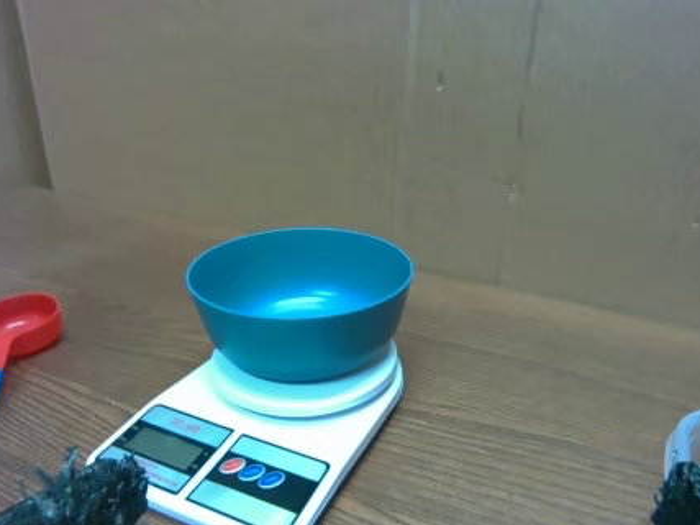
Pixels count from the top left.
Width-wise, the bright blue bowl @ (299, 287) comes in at 136 mm.
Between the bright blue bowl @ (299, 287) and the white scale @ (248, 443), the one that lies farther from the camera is the bright blue bowl.
